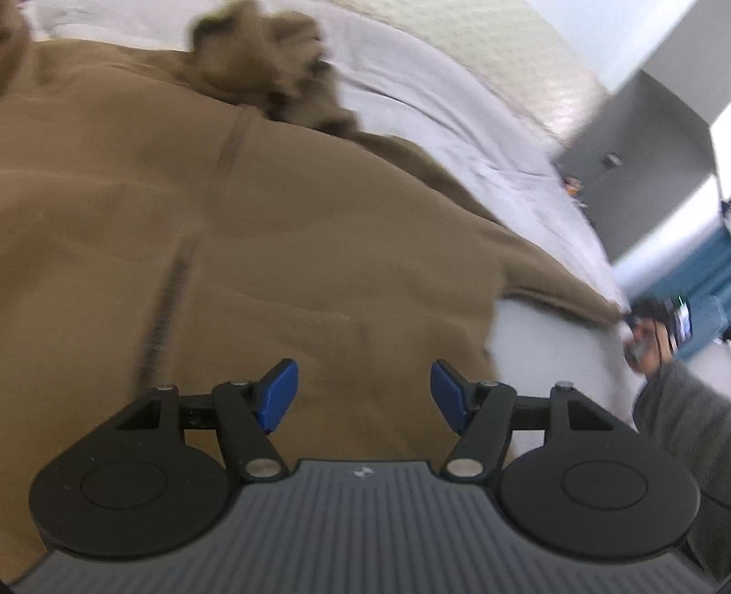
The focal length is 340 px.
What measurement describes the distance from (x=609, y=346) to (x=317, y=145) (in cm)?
65.1

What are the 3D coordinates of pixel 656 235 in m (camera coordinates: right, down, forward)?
(1.394, -0.268, 1.198)

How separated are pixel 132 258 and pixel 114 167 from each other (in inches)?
4.12

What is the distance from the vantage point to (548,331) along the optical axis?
451mm

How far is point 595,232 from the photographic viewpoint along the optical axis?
4.713 ft

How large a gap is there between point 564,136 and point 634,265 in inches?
30.51

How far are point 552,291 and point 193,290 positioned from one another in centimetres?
45.8

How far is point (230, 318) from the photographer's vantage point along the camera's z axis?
0.208 m

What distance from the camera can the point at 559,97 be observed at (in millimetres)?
1042

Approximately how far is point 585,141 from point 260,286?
1599 mm

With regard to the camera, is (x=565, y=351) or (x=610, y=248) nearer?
(x=565, y=351)

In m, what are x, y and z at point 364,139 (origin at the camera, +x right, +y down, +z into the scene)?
(-0.006, -0.199, 0.420)

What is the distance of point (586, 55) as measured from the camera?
3.063 ft

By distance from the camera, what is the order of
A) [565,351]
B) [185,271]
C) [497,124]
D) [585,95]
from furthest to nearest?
[585,95]
[497,124]
[565,351]
[185,271]

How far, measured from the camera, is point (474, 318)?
0.323 metres

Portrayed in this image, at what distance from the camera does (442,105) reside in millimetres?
699

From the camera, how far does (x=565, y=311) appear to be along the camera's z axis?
520 millimetres

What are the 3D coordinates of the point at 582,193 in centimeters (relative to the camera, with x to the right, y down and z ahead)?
(111.5, -50.5, 147.5)

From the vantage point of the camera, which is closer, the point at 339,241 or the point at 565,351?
the point at 339,241

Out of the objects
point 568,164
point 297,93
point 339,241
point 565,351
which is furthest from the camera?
point 568,164

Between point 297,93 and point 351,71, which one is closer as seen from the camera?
point 297,93

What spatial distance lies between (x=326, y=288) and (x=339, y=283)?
1.2cm

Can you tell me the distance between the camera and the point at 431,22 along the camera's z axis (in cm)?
80.4
